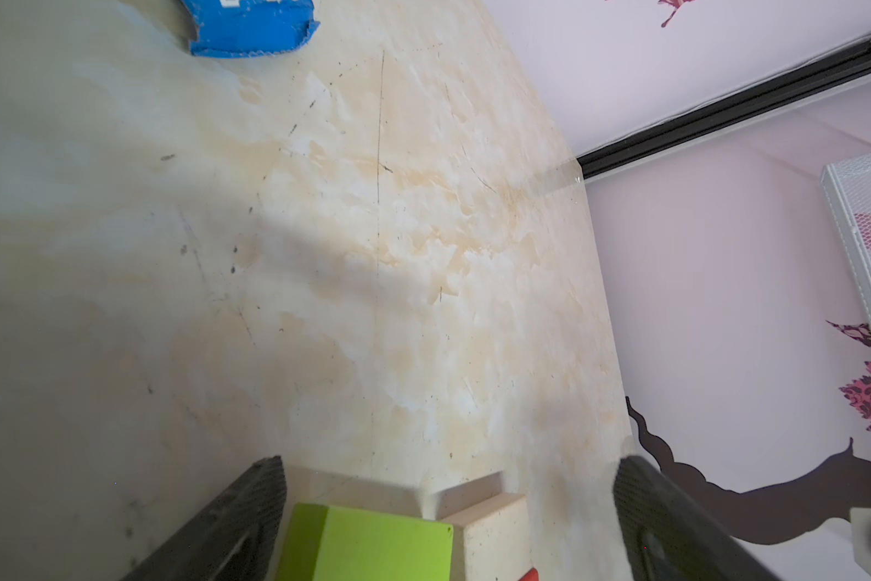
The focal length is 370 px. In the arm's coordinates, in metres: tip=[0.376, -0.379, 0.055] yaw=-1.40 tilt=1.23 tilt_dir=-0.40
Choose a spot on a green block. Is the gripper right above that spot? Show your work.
Green block: pixel (362, 560)
Going straight down, the gripper lands at: (345, 476)
Error right in the image ≈ -0.003 m
Error up in the image ≈ -0.019 m
Image right, in the arm's axes = (cos(yaw), sin(yaw)) = (cos(-1.40), sin(-1.40)) = (0.170, -0.985)
Image up, in the arm's axes = (-sin(yaw), cos(yaw)) = (0.985, 0.170)
Move = error right × image right + error up × image up = -0.003 × (0.170, -0.985) + (-0.019) × (0.985, 0.170) = (-0.019, 0.000) m
New position = tip + move = (0.376, -0.379) + (-0.019, 0.000) = (0.357, -0.379) m
Length of the move = √((-0.019)² + 0.000²) = 0.019 m
Lined up (within 0.02 m)? 0.019 < 0.02, so yes
